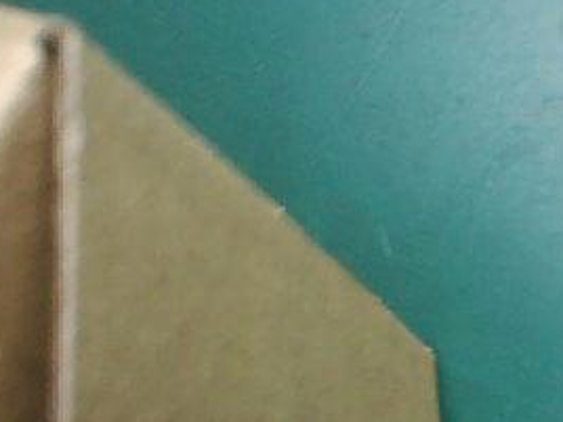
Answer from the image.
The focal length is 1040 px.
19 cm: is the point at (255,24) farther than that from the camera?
Yes.

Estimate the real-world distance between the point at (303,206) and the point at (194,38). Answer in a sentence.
Measured point to point, the point at (303,206) and the point at (194,38) are 5.7 cm apart.

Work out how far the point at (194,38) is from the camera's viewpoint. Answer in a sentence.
From where the picture was taken, the point at (194,38) is about 29.5 cm away.

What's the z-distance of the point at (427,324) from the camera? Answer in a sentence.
The estimated depth of the point at (427,324) from the camera is 26.8 cm.

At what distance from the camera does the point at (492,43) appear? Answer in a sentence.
The point at (492,43) lies at roughly 26.4 cm from the camera.

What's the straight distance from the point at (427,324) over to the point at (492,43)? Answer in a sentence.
As the crow flies, the point at (427,324) to the point at (492,43) is 7.4 cm.

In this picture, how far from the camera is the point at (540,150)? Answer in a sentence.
The scene depth at the point at (540,150) is 25.9 cm.

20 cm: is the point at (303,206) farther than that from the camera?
Yes.

